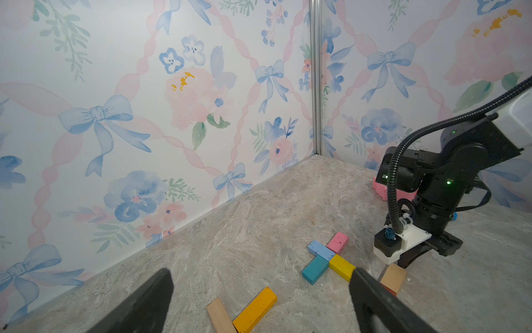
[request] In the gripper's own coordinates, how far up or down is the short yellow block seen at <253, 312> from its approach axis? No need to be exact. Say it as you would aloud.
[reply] Down thirty centimetres
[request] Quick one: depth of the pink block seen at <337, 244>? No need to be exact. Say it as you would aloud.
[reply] Forty-five centimetres
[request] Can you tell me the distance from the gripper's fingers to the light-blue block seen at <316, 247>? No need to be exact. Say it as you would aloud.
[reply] Forty centimetres
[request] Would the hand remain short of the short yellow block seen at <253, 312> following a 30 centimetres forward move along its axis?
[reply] No
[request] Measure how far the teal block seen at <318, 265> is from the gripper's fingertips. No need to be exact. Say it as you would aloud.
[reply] Thirty-seven centimetres
